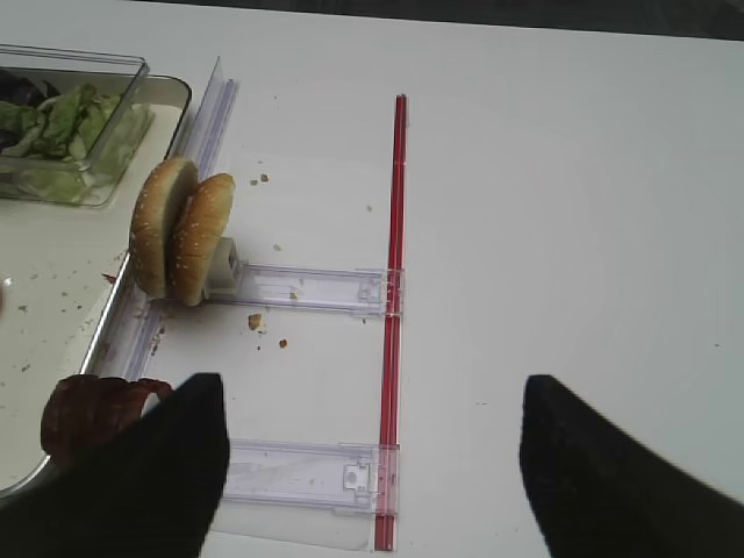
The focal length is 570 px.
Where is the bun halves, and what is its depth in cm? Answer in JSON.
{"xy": [180, 238], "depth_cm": 33.8}
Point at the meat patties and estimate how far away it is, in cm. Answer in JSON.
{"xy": [87, 416], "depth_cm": 28.2}
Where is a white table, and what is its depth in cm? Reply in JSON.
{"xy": [558, 233], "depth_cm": 45.4}
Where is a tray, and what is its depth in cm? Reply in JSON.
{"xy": [47, 350], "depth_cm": 37.0}
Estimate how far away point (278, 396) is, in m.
0.36
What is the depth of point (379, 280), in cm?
41.8
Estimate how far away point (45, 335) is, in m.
0.38
